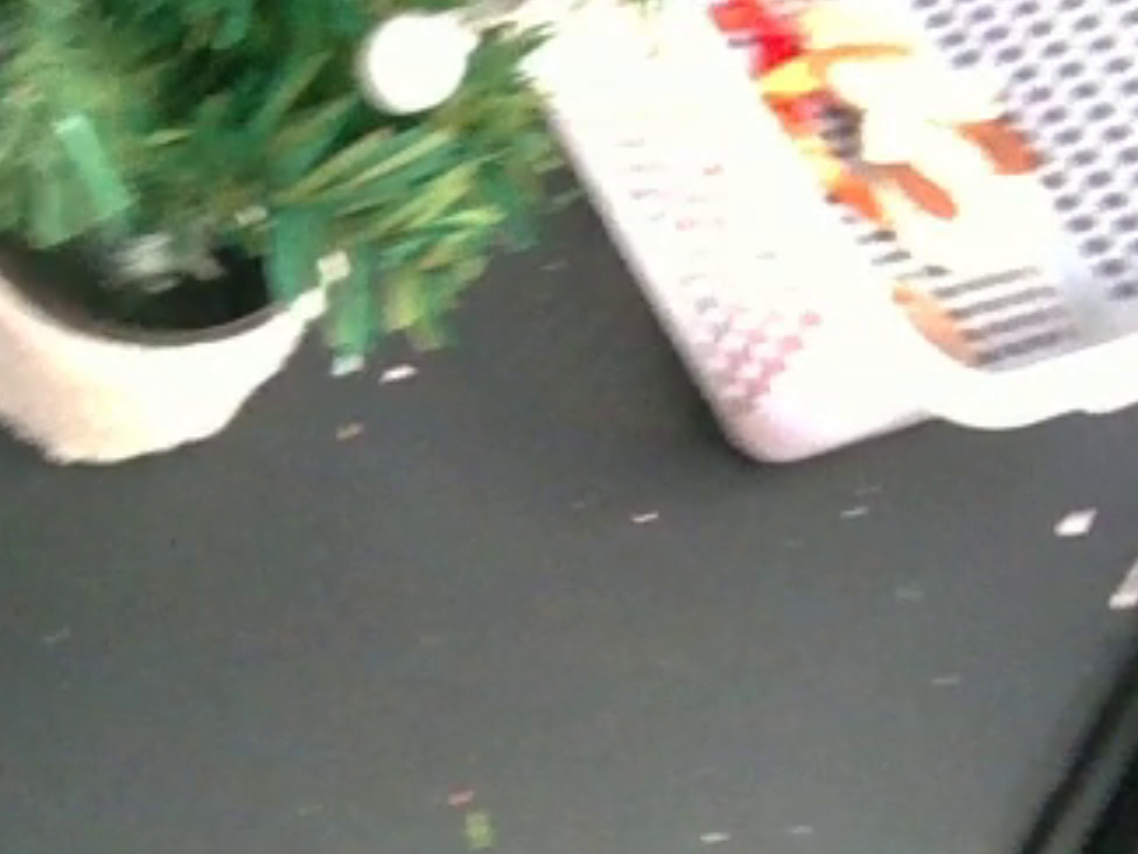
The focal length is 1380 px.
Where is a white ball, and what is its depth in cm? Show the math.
Location: (418, 54)
Edges: (358, 64), (467, 64)
Size in pixels = 467 − 358 = 109 px
Real size ≈ 1.7 cm
Depth = focal length × real size ÷ size in pixels = 1380 × 1.7 ÷ 109 = 21.5 cm
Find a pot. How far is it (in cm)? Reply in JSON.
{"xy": [85, 390], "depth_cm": 32.9}
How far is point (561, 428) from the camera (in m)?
0.424
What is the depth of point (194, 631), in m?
0.357
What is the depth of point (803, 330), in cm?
38.1
